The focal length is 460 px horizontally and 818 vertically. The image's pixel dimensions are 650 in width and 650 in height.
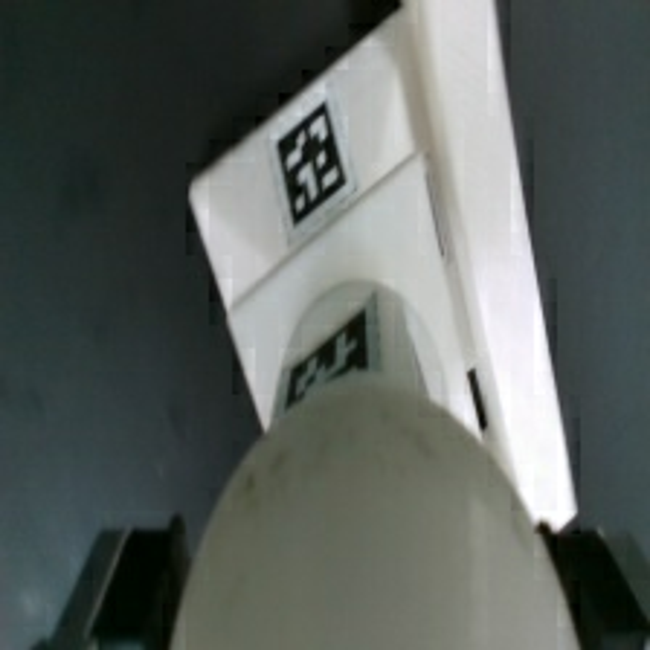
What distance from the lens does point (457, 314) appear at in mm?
183

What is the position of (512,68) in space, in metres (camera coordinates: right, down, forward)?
(0.070, -0.055, 0.177)

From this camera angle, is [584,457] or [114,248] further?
[584,457]

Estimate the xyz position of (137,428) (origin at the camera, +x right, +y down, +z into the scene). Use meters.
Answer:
(-0.081, 0.026, 0.193)

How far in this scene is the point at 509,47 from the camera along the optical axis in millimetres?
175

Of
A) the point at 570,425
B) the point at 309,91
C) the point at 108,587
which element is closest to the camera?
the point at 108,587

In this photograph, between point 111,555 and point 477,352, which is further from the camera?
point 477,352

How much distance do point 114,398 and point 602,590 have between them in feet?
0.573

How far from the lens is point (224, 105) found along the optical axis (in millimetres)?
171

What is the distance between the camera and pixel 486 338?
0.165 metres

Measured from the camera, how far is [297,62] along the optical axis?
0.557ft

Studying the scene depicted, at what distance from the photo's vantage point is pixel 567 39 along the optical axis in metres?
0.177

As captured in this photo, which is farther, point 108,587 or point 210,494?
point 210,494

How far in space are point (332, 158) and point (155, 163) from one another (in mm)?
68

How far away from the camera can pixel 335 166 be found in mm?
158

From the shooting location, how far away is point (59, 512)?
0.198 m

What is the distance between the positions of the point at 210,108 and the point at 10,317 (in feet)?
0.303

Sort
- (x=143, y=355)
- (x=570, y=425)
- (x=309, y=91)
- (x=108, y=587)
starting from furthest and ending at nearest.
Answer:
(x=570, y=425), (x=143, y=355), (x=309, y=91), (x=108, y=587)

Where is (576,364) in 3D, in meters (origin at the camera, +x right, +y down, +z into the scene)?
(0.110, 0.011, 0.205)

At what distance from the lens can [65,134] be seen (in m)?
0.168

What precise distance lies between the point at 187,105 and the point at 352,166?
63mm

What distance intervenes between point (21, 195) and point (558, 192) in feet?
0.687

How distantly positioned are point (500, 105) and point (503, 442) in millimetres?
74
